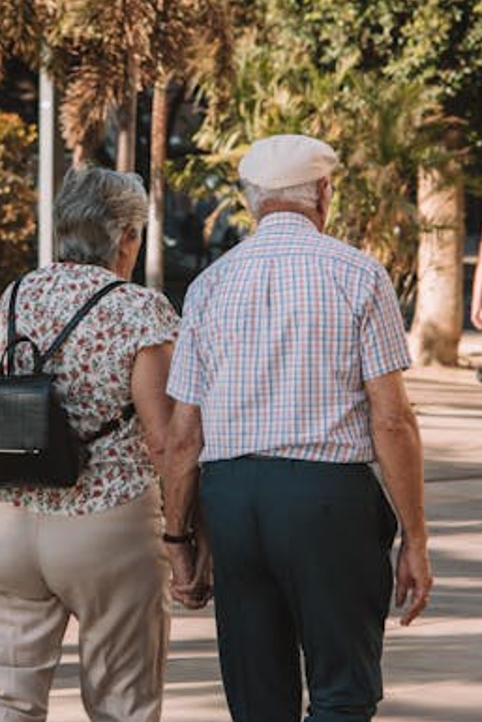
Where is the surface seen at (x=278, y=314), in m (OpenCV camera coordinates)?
(0.08, -0.10, 5.11)

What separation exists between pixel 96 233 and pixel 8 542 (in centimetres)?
76

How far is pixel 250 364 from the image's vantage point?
512 centimetres

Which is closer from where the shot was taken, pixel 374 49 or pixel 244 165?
pixel 244 165

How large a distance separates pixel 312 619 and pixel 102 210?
3.60 feet

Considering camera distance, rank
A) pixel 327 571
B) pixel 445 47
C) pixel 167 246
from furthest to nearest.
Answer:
pixel 167 246
pixel 445 47
pixel 327 571

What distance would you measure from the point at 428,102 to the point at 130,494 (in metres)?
15.2

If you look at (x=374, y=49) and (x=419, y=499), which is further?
(x=374, y=49)

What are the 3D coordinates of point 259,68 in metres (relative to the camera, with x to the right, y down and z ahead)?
(0.16, -2.51, 20.12)

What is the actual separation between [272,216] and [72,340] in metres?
0.54

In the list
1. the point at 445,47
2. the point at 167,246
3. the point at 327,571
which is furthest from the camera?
the point at 167,246

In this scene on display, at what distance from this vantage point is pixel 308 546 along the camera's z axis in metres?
5.00

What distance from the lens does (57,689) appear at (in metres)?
8.03

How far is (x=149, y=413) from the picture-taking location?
5.34 m

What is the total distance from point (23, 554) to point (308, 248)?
937 millimetres

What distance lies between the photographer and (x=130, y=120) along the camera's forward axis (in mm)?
21205

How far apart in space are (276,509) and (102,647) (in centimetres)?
60

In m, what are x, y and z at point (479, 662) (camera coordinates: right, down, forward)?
(0.85, 1.08, 8.48)

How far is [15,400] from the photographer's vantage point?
5.23 metres

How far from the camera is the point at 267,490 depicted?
5.04 meters

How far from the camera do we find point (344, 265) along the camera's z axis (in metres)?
5.14

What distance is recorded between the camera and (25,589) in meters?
5.31
